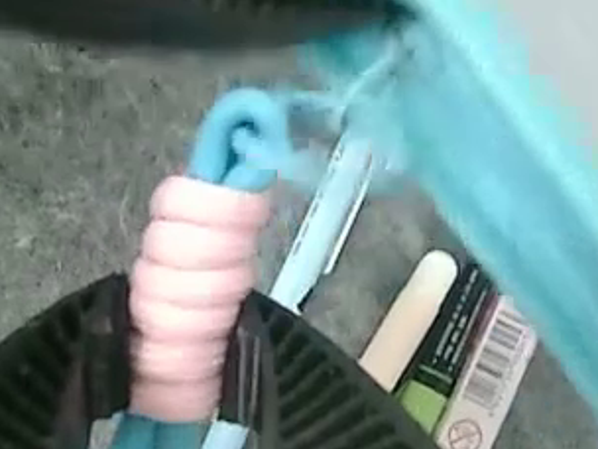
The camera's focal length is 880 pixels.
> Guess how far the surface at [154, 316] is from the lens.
4.9 inches
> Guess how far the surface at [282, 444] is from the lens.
4.0 inches
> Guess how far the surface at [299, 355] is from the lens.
4.6 inches
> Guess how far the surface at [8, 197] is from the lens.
9.6 inches
